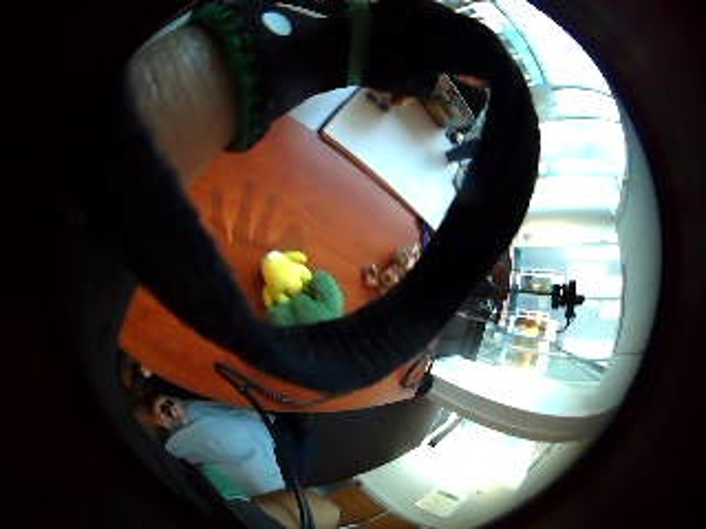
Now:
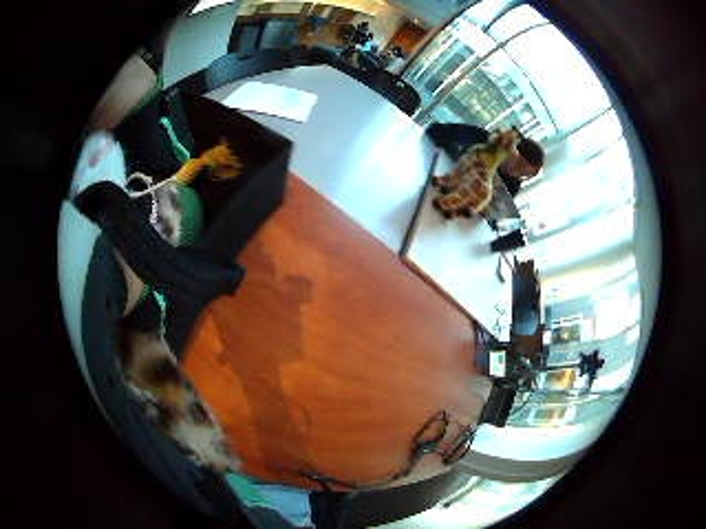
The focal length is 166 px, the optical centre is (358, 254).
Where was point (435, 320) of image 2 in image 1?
[365, 201]
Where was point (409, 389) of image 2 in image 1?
[333, 272]
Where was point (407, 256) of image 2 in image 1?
[325, 133]
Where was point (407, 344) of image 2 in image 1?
[325, 219]
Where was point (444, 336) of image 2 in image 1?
[379, 221]
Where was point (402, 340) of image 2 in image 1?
[319, 213]
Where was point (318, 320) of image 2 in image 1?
[224, 187]
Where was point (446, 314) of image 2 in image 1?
[382, 199]
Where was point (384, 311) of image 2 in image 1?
[296, 181]
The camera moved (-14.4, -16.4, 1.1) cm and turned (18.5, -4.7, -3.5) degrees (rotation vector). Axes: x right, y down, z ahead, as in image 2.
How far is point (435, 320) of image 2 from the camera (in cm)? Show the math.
In image 1: (365, 201)
Lens distortion: too large to triangulate
Estimated depth ≈ 38.3 cm
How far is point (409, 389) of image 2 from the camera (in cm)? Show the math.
In image 1: (333, 272)
Lens distortion: too large to triangulate
Estimated depth ≈ 30.1 cm
